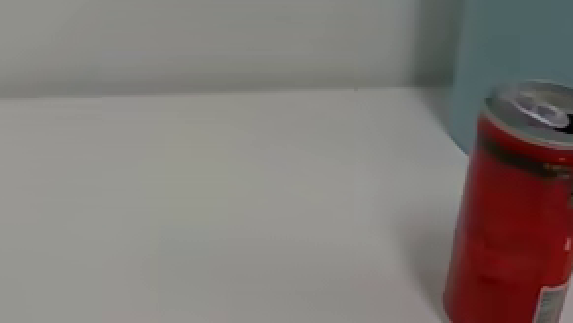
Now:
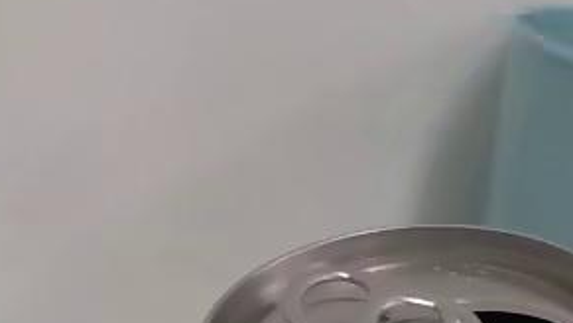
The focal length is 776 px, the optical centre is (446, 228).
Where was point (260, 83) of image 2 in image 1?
out of view
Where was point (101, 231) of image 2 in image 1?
out of view
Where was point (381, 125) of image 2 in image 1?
out of view
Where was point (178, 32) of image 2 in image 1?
out of view
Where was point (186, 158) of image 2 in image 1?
out of view
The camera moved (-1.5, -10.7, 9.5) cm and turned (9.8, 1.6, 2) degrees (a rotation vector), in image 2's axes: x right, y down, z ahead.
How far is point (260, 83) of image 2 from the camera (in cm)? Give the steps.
In image 1: out of view, so can't triangulate
Estimated depth ~ 34.0 cm
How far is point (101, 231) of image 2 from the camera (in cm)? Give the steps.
In image 1: out of view, so can't triangulate
Estimated depth ~ 34.3 cm
